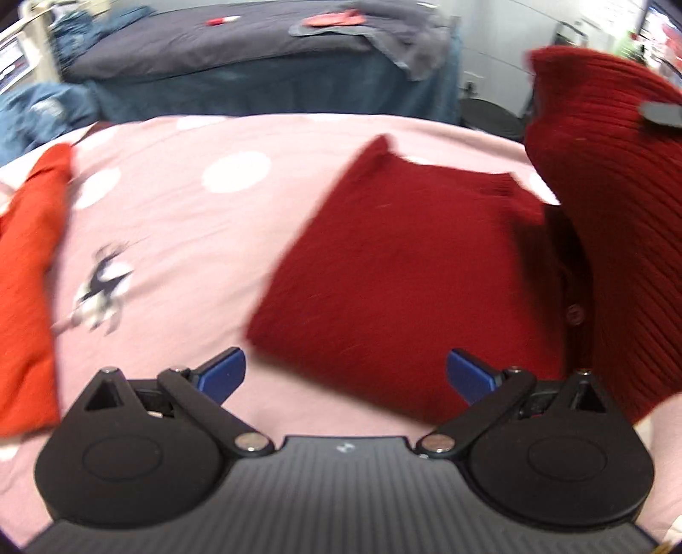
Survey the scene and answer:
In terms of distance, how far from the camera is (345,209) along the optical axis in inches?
9.60

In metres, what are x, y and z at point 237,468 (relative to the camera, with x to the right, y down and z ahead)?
(-0.020, 0.037, 0.051)

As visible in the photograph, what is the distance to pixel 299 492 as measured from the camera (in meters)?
0.047

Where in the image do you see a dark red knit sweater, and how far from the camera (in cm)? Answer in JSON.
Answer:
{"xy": [409, 273], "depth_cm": 21.7}

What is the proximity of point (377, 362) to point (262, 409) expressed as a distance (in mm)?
82

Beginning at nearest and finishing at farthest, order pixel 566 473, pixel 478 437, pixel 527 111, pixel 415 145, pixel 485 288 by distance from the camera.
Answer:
pixel 566 473 → pixel 478 437 → pixel 485 288 → pixel 415 145 → pixel 527 111

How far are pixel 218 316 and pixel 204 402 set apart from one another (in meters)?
0.166

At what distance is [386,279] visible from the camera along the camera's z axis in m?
0.213

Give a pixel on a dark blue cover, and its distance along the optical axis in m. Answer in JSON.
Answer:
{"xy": [239, 64], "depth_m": 0.667}

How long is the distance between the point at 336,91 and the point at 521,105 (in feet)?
3.180

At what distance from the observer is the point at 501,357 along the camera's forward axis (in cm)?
18.6

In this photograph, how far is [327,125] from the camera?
1.286ft

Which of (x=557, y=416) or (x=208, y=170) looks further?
(x=208, y=170)

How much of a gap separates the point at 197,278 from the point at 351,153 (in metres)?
0.224

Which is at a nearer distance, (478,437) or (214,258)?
(478,437)

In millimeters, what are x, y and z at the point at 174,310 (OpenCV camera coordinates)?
(-133, 28, 228)

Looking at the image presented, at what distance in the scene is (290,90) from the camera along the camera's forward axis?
71.6 cm

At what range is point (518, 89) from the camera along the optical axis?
1.048m

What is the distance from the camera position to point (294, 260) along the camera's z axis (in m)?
0.213

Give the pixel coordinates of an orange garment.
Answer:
(26, 290)

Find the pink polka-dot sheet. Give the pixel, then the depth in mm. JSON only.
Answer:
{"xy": [179, 239], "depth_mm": 265}
